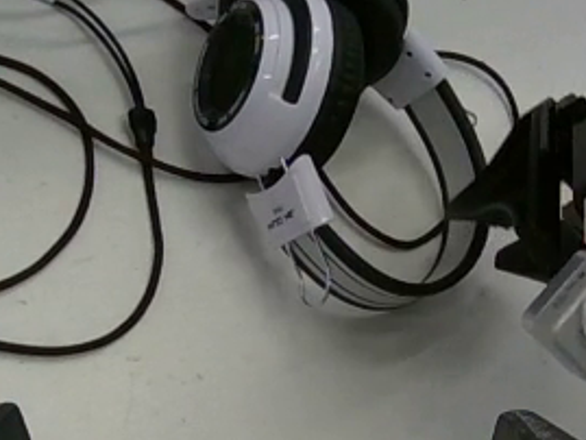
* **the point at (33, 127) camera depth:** 43.2 centimetres
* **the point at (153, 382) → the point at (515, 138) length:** 22.1 centimetres
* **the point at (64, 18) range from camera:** 47.2 centimetres
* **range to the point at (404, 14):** 45.2 centimetres
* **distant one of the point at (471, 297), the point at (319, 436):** the point at (471, 297)
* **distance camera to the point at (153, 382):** 39.6 centimetres
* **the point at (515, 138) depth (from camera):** 44.9 centimetres
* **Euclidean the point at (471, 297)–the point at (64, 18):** 27.6 centimetres
